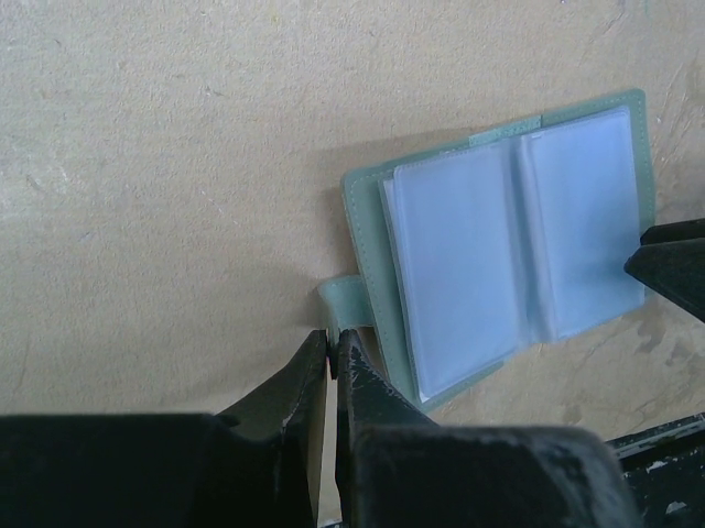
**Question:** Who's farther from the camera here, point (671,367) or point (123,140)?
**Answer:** Point (671,367).

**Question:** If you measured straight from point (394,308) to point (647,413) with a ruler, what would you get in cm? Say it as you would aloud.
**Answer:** Nineteen centimetres.

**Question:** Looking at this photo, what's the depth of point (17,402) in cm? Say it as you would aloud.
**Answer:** Fourteen centimetres.

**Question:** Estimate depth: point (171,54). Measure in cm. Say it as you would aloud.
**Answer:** Fourteen centimetres.

